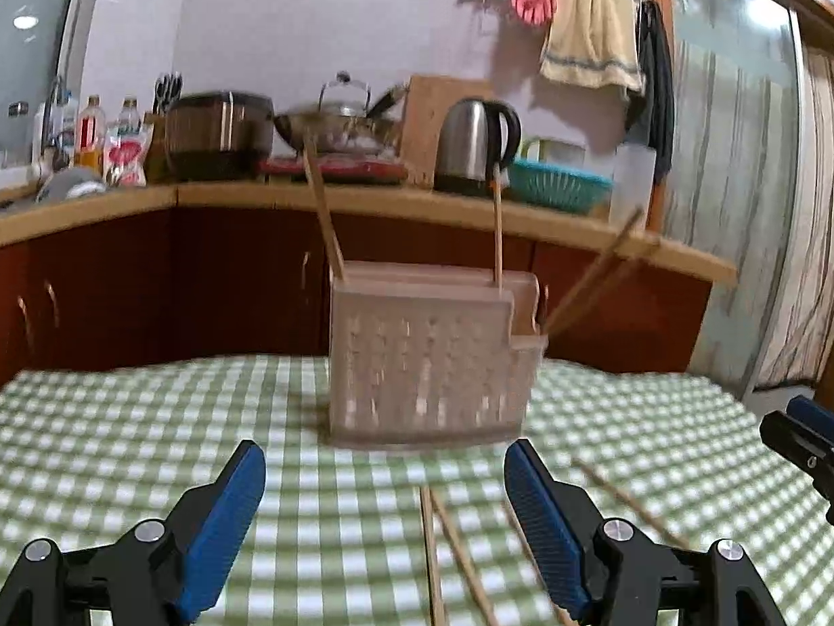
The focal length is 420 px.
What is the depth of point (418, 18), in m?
1.00
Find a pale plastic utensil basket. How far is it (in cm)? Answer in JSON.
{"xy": [427, 366], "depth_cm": 32.4}
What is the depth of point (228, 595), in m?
0.20
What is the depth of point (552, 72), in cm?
92.8
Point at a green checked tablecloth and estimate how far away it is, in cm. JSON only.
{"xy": [116, 447], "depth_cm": 30.4}
